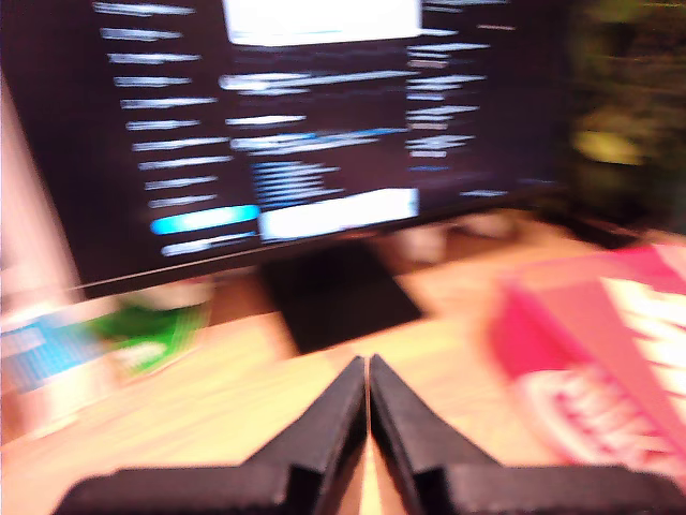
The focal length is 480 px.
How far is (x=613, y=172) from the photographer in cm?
63.8

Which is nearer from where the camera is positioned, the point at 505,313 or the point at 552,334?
the point at 552,334

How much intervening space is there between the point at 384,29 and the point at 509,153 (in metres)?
0.21

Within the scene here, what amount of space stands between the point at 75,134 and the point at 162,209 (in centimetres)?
8.5

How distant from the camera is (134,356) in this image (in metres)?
0.50

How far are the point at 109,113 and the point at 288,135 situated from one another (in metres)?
0.14

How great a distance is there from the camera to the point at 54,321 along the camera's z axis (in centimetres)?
49.8

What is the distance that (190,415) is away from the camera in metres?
0.46

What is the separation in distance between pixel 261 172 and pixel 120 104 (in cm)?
12.2

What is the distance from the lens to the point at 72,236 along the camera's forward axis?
396 millimetres

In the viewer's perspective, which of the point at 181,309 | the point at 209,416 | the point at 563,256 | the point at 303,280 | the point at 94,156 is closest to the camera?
the point at 94,156

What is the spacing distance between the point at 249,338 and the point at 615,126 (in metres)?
0.52

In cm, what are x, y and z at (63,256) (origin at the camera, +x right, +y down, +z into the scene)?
(-24.0, -0.9, 40.1)

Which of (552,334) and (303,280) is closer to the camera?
(552,334)

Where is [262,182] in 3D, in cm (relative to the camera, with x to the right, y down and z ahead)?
(-8.6, -7.8, 44.5)

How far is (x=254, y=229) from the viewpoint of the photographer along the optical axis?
18.23 inches

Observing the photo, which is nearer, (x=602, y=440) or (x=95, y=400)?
(x=602, y=440)

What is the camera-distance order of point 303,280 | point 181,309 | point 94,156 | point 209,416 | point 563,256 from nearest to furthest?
point 94,156 < point 209,416 < point 181,309 < point 303,280 < point 563,256

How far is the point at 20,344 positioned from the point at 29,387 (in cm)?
6.1

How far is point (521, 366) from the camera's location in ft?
1.55

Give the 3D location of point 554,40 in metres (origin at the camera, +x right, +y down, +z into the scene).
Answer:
(0.211, -0.241, 0.516)

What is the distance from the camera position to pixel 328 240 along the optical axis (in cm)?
50.5

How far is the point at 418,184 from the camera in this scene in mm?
522
